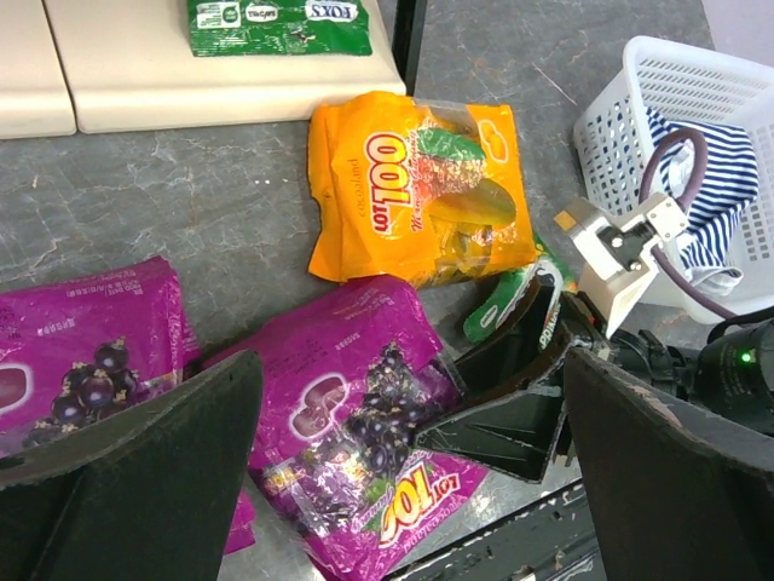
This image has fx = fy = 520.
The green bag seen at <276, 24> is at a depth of 35.5 cm.
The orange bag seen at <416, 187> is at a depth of 36.3 cm.
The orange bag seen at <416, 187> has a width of 15.9 cm.
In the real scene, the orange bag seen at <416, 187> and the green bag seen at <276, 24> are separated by 14.6 cm, point to point.
